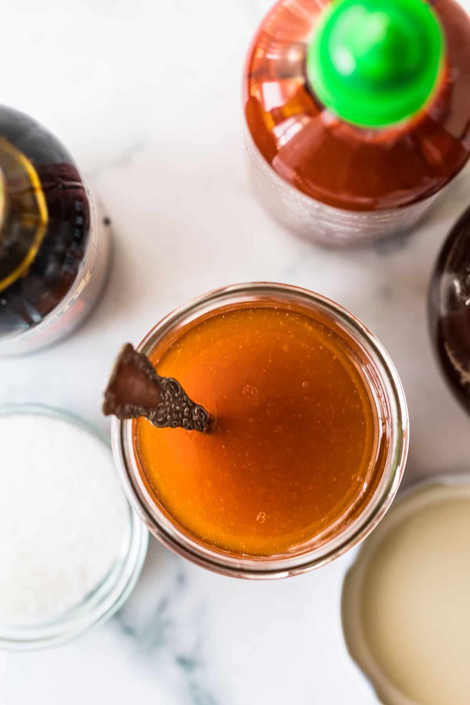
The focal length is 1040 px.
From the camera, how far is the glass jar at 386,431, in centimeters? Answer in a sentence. The glass jar at 386,431 lies at roughly 28.2 centimeters from the camera.
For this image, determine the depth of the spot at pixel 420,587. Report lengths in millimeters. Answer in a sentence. The spot at pixel 420,587 appears at a camera distance of 314 millimeters.
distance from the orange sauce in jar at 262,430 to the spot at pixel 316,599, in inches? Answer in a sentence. The distance separating the orange sauce in jar at 262,430 and the spot at pixel 316,599 is roughly 2.8 inches.
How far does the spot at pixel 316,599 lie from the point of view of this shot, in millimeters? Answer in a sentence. From where the picture was taken, the spot at pixel 316,599 is about 318 millimeters away.
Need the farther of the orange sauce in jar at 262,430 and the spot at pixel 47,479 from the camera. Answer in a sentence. In this photo, of the orange sauce in jar at 262,430 and the spot at pixel 47,479, the more distant one is the spot at pixel 47,479.
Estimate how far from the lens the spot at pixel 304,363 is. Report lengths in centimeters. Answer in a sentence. The z-distance from the camera to the spot at pixel 304,363 is 27.9 centimeters.
